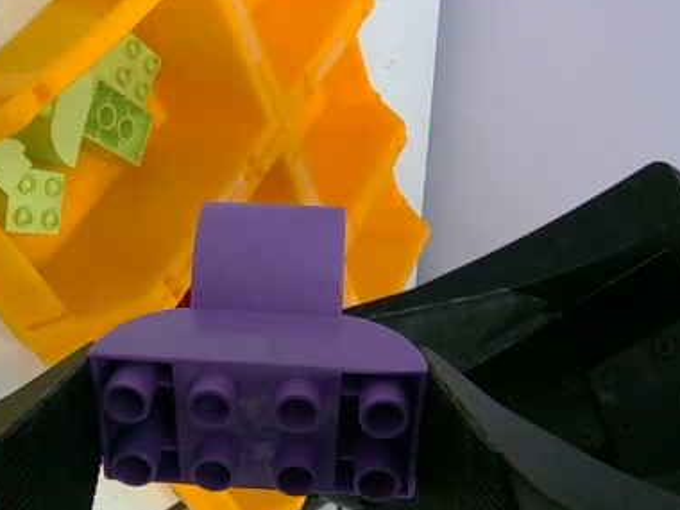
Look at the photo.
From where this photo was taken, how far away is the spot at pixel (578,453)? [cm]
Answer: 9.0 cm
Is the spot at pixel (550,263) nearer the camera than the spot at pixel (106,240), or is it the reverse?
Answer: the spot at pixel (550,263)
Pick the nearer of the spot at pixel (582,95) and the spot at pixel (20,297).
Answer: the spot at pixel (20,297)
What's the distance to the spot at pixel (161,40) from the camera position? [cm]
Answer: 38.0 cm
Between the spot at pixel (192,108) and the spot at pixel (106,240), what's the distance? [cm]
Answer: 10.0 cm
